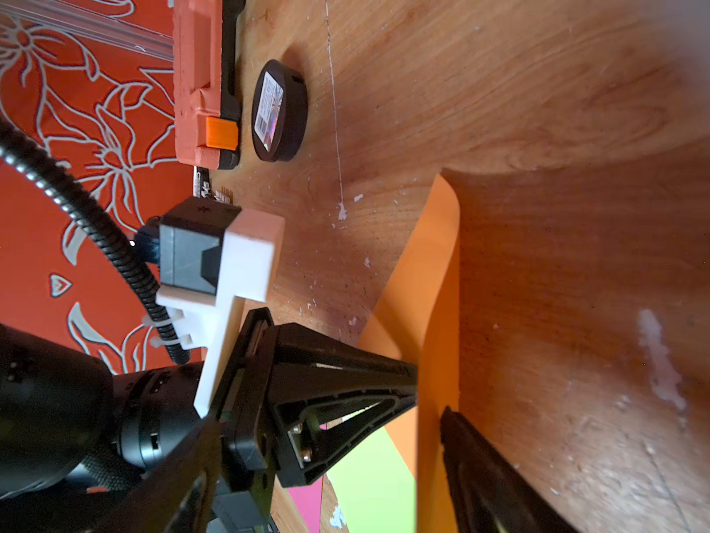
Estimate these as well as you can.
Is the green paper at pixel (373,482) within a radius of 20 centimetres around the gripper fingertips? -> Yes
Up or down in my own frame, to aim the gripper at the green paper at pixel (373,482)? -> Down
